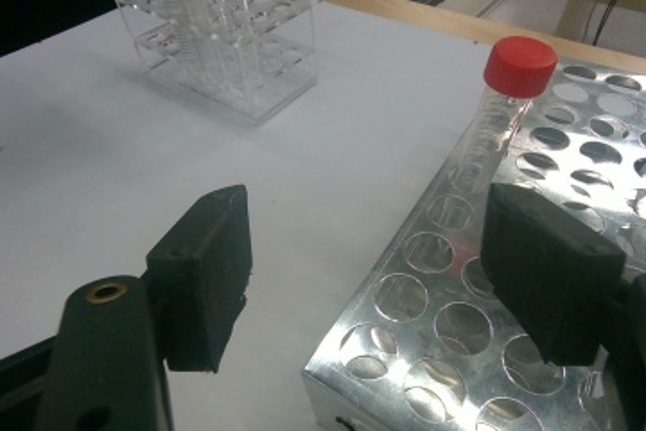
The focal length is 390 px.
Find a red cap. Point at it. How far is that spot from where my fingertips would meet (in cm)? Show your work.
Where the fingertips would meet: pixel (369, 238), depth ~ 11.2 cm
Red cap: pixel (523, 60), depth ~ 12.4 cm
Ahead = object depth - fingertip depth = 12.4 - 11.2 = 1.2 cm
Right of the fingertips ~ 5.0 cm
Down from the fingertips ~ -5.6 cm
Total distance = sqrt(ahead**2 + right**2 + down**2) = sqrt(1.2**2 + 5.0**2 + (-5.6)**2) = 7.6 cm
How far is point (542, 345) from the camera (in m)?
0.079
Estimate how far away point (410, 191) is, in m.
0.272
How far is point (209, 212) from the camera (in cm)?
8.5
